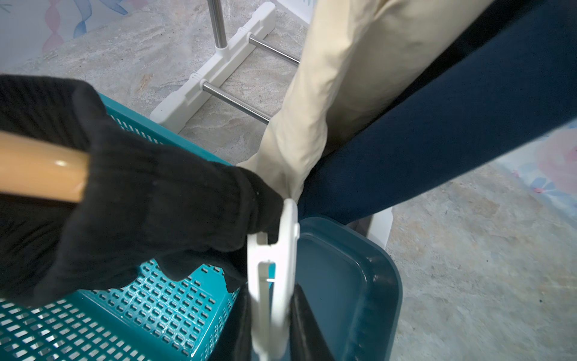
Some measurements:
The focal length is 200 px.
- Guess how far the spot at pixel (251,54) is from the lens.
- approx. 47.2 cm
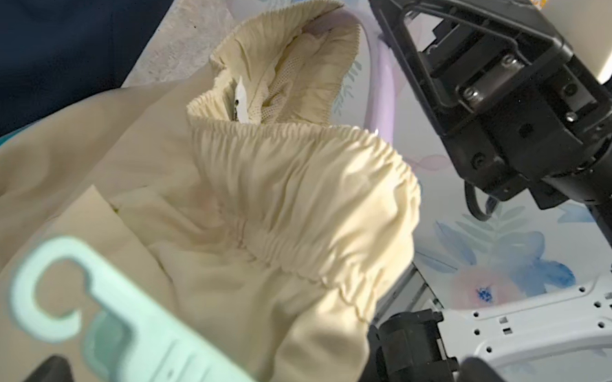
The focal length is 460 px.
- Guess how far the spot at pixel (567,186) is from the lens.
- approx. 27.2 cm
